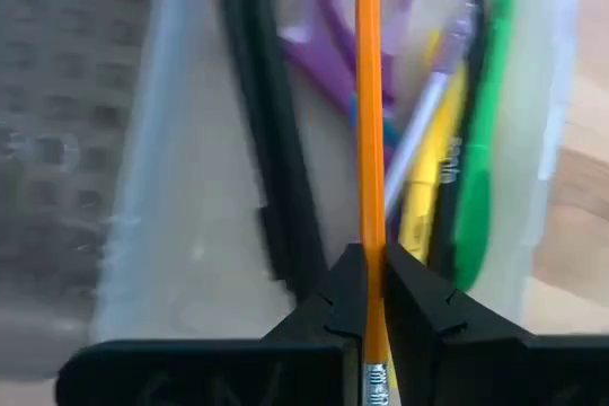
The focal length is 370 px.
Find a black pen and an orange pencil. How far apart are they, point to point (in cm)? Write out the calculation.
Black pen: at (275, 169), depth ≈ 14.0 cm
Orange pencil: at (371, 135), depth ≈ 10.3 cm
Offset across the image ≈ 3.5 cm
Depth offset = 14.0 - 10.3 = 3.7 cm
Distance = sqrt(offset across the image^2 + depth offset^2) = sqrt(3.5^2 + 3.7^2) = 5.1 cm
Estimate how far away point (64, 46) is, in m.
0.149
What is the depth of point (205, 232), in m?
0.152
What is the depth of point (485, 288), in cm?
16.0
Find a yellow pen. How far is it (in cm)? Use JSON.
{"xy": [433, 169], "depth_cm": 13.8}
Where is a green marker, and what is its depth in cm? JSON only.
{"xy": [484, 148], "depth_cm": 14.6}
